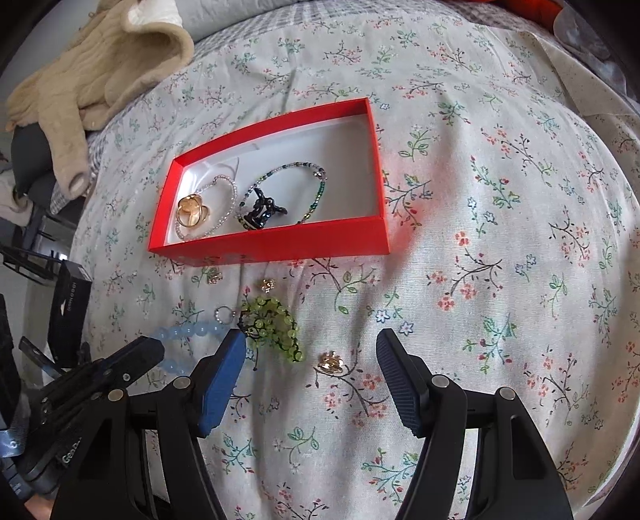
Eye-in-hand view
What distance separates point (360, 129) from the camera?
141 mm
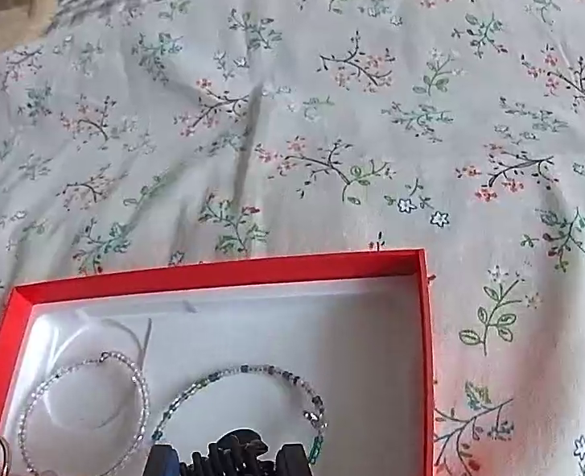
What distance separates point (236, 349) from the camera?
180 mm
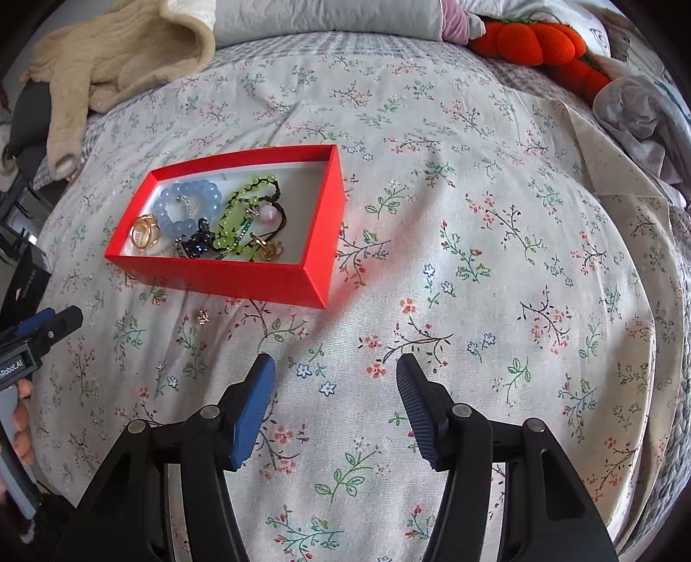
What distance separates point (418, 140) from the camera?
235 mm
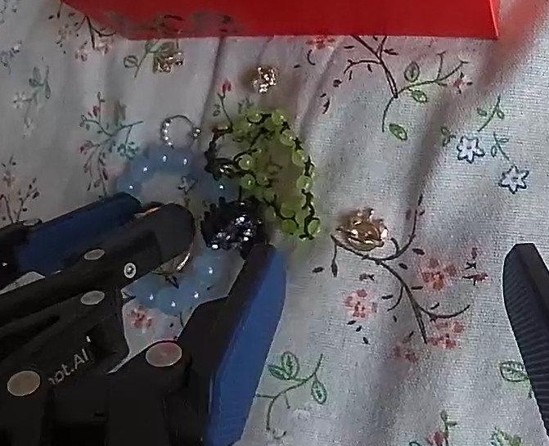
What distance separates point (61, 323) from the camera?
119 mm
